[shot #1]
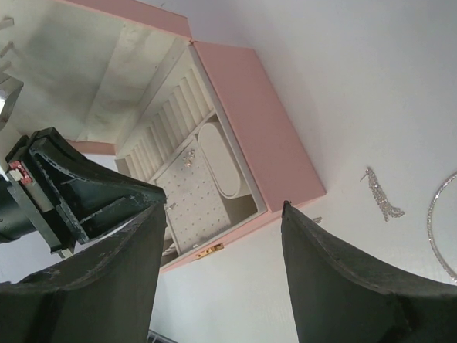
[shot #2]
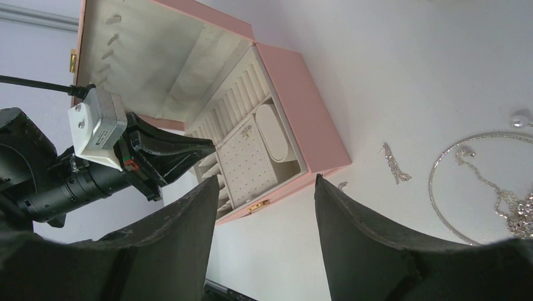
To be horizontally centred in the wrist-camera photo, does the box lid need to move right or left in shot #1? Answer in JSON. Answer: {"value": "right"}
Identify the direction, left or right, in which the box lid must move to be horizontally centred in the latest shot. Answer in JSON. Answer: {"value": "right"}
